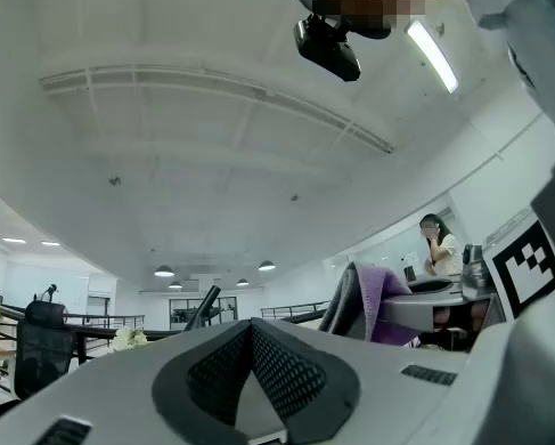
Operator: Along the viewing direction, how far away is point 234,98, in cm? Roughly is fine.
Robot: about 203 cm
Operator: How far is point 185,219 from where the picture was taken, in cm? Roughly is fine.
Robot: about 404 cm
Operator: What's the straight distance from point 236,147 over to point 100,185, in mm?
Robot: about 2801 mm
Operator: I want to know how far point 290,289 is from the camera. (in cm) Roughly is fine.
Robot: about 665 cm
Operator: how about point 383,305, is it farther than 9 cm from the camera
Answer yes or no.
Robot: yes
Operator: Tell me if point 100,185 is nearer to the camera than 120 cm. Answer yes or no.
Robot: no
